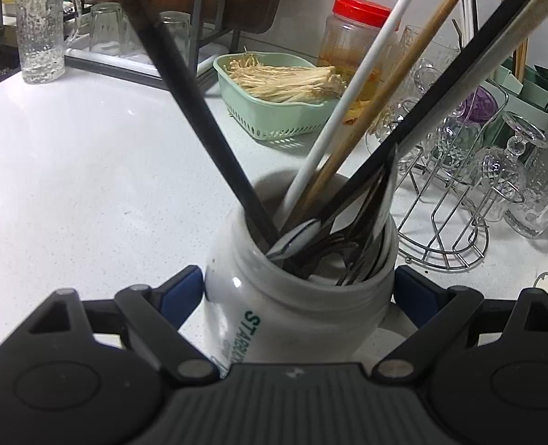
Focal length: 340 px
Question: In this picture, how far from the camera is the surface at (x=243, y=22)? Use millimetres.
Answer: About 405 millimetres.

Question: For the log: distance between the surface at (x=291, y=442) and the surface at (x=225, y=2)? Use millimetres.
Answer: About 481 millimetres.

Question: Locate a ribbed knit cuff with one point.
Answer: Ribbed knit cuff not visible.

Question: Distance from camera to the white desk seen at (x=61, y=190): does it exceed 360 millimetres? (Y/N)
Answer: N.

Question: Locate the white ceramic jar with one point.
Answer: (x=291, y=295)

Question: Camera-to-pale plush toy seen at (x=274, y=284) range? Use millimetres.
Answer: Not in frame.

